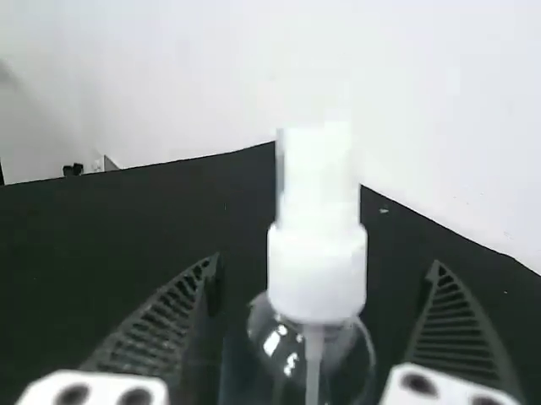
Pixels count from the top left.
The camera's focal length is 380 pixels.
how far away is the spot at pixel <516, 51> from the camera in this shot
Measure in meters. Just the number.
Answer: 0.293
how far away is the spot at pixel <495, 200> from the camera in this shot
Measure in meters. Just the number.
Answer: 0.336
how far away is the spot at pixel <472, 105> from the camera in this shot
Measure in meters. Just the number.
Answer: 0.329
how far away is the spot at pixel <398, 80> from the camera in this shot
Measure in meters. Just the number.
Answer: 0.372
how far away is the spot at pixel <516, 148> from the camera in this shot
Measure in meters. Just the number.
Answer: 0.312
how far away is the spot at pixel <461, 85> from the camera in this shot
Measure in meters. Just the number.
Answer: 0.330
